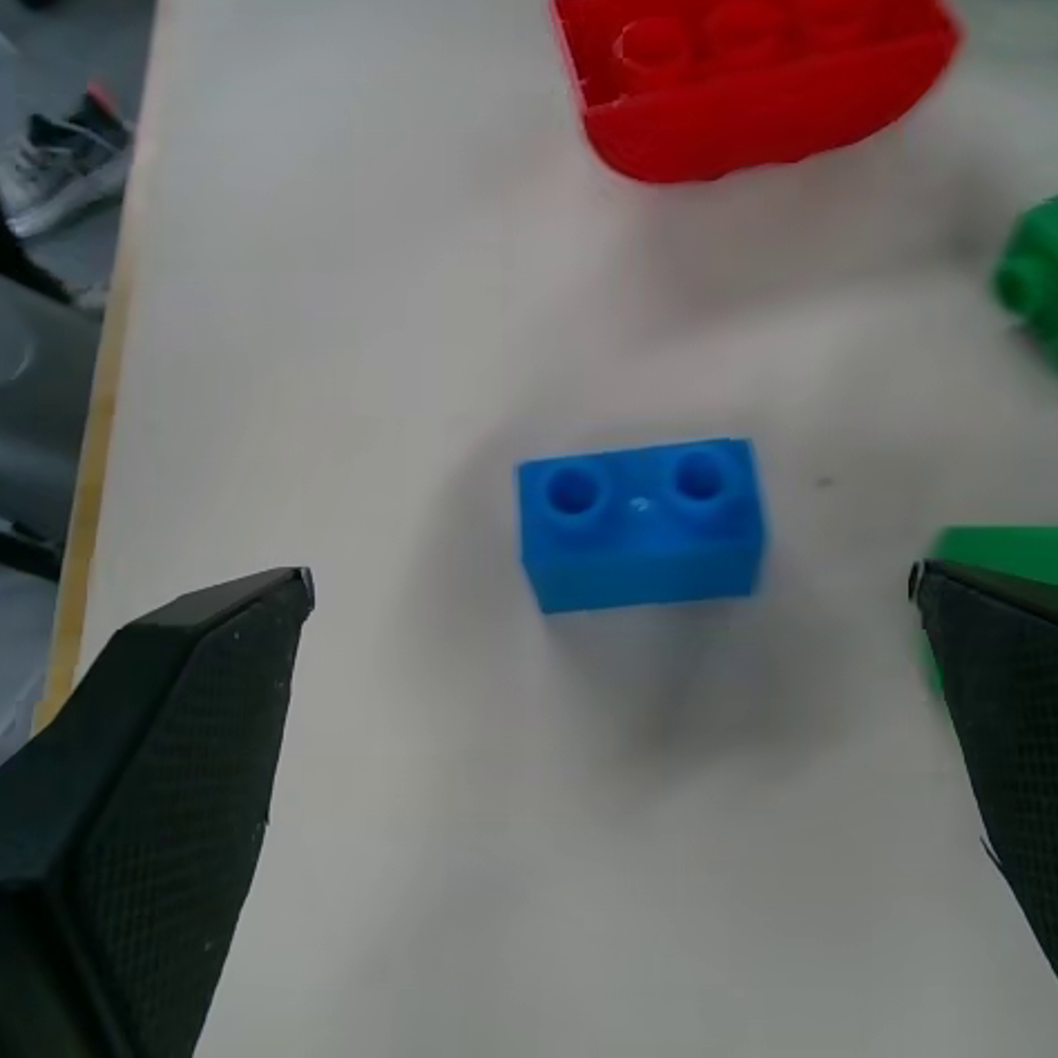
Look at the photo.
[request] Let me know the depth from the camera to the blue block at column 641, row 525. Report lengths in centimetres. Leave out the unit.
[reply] 11
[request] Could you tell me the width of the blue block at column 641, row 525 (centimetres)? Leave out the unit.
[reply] 3
